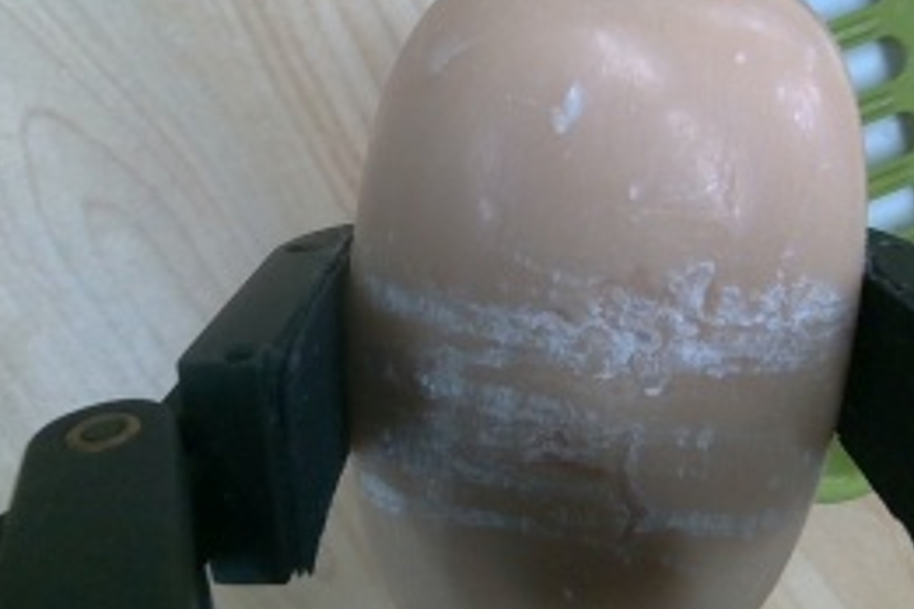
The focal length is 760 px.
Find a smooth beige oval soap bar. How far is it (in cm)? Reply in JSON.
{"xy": [611, 218], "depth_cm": 7.1}
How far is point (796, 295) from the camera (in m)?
0.076
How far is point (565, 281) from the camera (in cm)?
7.3
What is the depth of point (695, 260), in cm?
7.3
